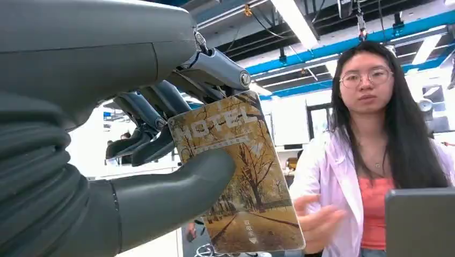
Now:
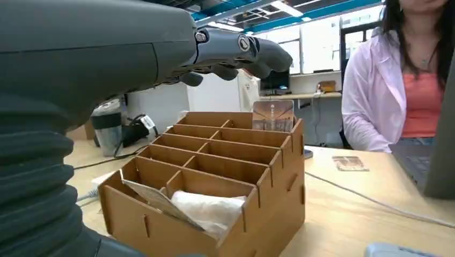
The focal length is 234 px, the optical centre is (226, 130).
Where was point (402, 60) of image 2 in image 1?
[356, 162]
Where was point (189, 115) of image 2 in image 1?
out of view
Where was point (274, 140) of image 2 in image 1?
out of view
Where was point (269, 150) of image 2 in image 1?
out of view
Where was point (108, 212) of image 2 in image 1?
out of view
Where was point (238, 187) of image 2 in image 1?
out of view
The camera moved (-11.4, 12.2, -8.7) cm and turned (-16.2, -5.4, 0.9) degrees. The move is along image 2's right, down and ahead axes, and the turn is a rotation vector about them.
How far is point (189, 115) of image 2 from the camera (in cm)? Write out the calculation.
In image 1: out of view, so can't triangulate
Estimated depth ~ 37.4 cm
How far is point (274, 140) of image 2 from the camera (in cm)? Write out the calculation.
In image 1: out of view, so can't triangulate
Estimated depth ~ 25.7 cm
